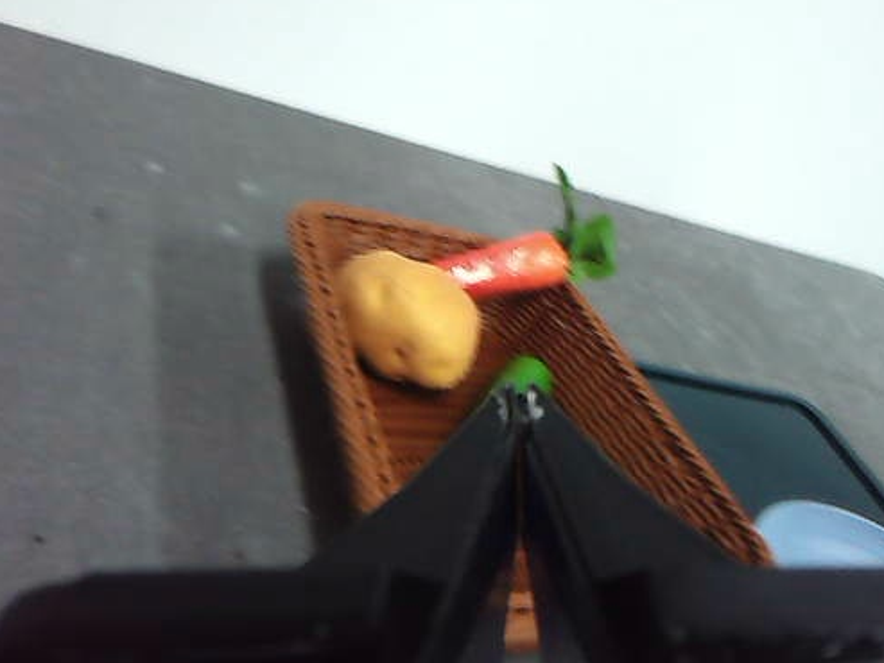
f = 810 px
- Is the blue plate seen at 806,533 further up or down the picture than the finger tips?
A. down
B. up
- A.
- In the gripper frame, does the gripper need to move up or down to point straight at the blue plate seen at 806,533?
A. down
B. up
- A.
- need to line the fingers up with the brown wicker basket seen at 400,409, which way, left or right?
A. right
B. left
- B.
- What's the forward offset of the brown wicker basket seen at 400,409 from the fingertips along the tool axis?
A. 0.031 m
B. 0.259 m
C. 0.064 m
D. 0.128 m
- B.
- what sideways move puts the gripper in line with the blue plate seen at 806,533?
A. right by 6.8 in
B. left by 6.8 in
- A.
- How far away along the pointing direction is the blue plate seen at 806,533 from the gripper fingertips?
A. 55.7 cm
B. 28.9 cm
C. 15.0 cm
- B.
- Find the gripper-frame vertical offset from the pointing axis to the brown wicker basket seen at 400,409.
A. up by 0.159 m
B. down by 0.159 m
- B.
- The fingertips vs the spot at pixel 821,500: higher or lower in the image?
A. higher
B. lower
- A.
